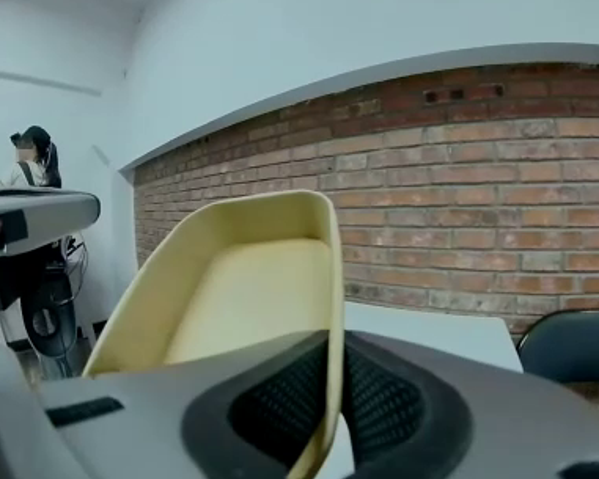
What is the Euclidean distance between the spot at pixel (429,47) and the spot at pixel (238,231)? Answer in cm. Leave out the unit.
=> 59.4
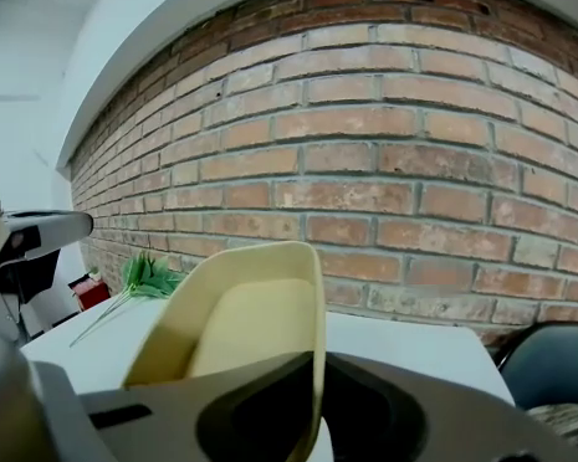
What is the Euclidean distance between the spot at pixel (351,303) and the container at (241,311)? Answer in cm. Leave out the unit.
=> 22.3
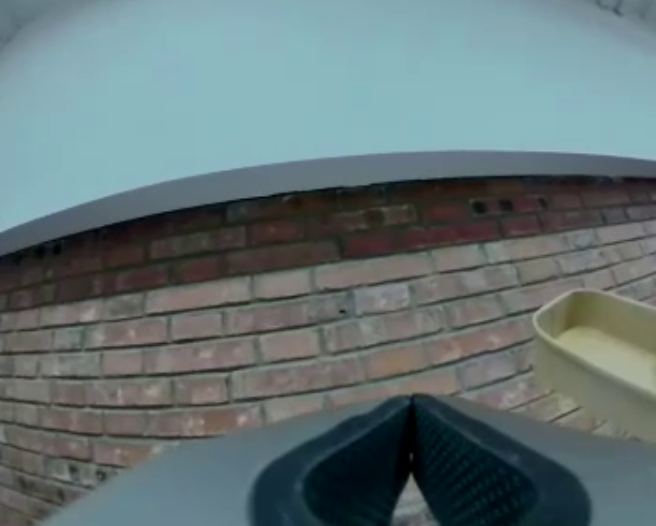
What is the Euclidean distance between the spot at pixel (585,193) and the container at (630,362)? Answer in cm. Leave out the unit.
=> 66.6
